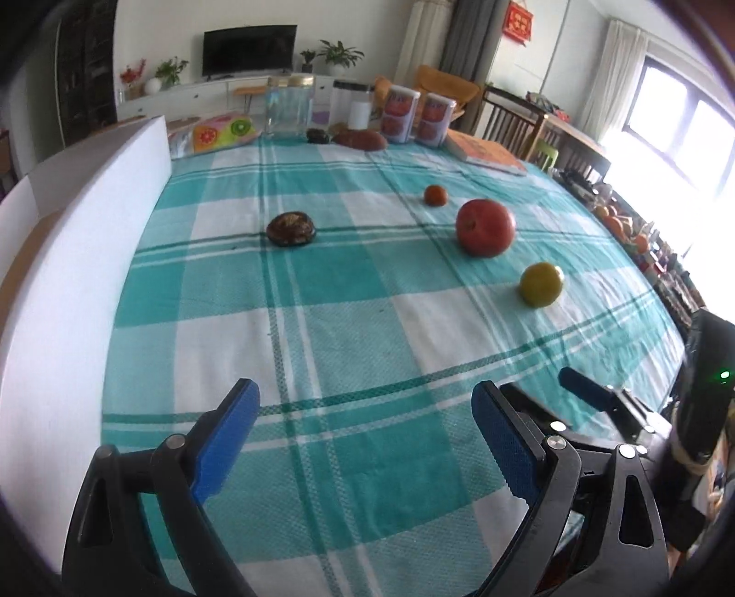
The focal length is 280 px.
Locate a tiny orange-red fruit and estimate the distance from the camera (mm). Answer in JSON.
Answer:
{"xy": [435, 195], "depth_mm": 351}

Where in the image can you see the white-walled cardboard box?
(69,276)

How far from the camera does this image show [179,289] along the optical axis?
0.682 ft

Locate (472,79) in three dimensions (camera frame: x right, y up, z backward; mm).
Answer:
(959, 1973, -1770)

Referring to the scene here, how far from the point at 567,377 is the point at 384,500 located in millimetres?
171

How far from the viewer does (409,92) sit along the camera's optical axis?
0.431 meters

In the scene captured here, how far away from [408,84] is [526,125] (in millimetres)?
1203

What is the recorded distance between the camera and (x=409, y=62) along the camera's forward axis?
1.935 m

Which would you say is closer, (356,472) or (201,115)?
(356,472)

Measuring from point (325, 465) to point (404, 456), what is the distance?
0.050m

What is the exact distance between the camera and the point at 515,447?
0.072m

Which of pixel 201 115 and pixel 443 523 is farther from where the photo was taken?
pixel 201 115

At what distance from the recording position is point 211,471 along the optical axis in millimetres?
64

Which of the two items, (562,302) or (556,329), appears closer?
(556,329)

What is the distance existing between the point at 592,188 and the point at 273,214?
1.173 m

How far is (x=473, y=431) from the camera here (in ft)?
0.572

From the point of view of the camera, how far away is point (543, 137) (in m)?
2.112

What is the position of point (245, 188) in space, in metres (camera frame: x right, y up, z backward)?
(-0.150, 0.148, -0.319)

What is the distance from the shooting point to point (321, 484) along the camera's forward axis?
0.464ft
